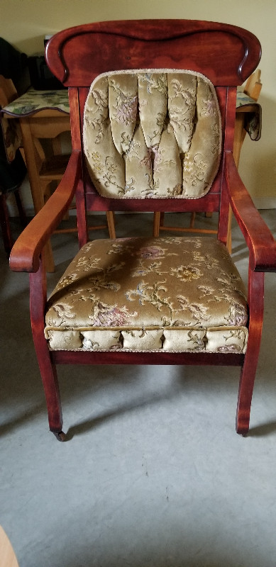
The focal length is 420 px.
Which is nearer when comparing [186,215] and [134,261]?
[134,261]

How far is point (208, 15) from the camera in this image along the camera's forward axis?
2287mm

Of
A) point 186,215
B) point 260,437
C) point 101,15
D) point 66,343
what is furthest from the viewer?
point 186,215

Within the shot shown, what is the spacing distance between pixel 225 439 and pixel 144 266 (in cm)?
55

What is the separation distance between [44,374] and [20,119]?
3.70 ft

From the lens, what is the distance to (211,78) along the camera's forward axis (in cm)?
122

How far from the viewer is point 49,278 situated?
6.74 feet

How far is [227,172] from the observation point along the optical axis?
1256mm

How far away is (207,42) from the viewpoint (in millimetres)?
1169

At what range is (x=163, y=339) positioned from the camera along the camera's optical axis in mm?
1021

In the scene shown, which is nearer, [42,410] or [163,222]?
[42,410]

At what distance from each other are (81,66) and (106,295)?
68cm

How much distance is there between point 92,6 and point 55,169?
3.22 ft

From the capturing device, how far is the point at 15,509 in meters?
1.05

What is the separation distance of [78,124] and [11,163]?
3.05 ft

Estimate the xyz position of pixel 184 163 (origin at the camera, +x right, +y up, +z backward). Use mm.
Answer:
(142, 371, -1302)

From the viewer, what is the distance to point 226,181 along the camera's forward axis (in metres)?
1.25

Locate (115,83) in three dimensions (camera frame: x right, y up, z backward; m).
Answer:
(-0.07, 0.59, -1.23)

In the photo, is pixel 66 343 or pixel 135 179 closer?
pixel 66 343

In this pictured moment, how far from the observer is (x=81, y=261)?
121 centimetres

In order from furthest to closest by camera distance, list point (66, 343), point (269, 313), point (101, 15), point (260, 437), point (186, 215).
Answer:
1. point (186, 215)
2. point (101, 15)
3. point (269, 313)
4. point (260, 437)
5. point (66, 343)

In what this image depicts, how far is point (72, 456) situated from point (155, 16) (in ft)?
7.36

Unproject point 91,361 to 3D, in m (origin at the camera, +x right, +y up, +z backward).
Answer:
(-0.12, -0.20, -1.08)
